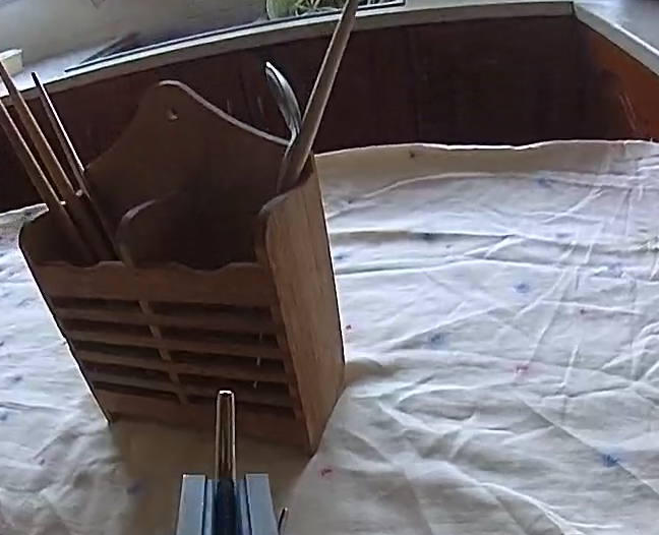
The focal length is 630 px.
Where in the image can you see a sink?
(153,42)

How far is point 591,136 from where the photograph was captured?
116.3 centimetres

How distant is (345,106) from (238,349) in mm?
1078

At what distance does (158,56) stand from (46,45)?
0.831 meters

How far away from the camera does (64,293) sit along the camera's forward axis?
31.4 centimetres

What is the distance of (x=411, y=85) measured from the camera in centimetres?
126.0

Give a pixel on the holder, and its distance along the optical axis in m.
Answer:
(204, 325), 0.295 m

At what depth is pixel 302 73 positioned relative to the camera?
1.270 m

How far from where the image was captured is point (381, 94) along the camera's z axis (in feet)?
4.195

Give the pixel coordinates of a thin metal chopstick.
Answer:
(225, 437)

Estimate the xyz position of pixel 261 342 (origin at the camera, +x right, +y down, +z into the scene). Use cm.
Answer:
(-3.2, 3.5, 29.3)

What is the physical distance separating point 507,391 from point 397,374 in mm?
68

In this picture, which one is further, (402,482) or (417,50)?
(417,50)

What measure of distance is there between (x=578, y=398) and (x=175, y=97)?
0.878 feet

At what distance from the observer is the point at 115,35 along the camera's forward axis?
1.782 metres

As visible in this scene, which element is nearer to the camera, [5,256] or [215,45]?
[5,256]

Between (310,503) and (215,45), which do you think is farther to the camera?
(215,45)

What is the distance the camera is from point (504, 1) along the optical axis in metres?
1.140

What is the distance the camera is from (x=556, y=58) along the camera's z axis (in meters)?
1.175

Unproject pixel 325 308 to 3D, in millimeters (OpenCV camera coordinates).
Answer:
(-2, 22, 329)
